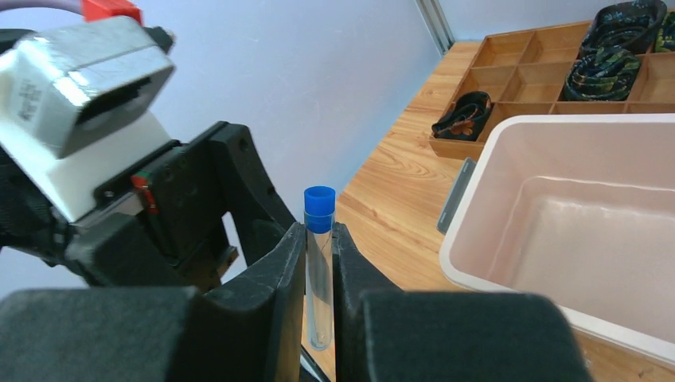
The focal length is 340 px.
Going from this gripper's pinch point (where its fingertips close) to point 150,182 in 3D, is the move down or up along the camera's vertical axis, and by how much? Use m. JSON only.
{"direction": "up", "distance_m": 0.022}

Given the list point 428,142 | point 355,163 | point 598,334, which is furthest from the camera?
point 355,163

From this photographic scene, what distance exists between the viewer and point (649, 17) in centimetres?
47.7

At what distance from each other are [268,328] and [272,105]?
60.7cm

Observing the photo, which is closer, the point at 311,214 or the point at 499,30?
the point at 311,214

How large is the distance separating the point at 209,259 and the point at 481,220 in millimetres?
316

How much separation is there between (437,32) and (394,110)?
0.676ft

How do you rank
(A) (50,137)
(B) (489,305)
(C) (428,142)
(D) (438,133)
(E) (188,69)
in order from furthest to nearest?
(C) (428,142)
(D) (438,133)
(E) (188,69)
(A) (50,137)
(B) (489,305)

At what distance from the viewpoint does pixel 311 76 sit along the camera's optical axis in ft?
2.163

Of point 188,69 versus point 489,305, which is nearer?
point 489,305

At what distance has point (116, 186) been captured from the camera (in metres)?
0.146

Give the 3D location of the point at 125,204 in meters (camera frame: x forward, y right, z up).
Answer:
(0.144, -0.088, -0.007)

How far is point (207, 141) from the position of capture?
6.78 inches

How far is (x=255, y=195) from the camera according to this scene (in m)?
0.181

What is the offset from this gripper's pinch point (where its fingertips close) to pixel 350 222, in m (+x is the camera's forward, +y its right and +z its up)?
(0.516, 0.038, -0.045)

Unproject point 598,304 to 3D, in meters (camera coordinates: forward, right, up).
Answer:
(0.375, 0.292, -0.128)

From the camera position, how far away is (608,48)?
0.469 meters

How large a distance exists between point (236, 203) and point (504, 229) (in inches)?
14.64

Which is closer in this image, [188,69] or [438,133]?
[188,69]

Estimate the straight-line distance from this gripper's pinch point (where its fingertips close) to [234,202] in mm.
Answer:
65

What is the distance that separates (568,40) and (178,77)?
646 millimetres

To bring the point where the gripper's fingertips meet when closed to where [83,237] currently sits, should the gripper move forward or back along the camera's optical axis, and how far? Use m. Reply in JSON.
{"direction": "back", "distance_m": 0.029}

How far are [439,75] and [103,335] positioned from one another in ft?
2.670

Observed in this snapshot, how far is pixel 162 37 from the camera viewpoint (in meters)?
0.134

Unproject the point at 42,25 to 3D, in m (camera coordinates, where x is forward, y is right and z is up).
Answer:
(0.429, -0.368, 0.207)

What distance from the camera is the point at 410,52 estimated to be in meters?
0.784

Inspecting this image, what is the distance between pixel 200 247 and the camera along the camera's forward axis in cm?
17.9
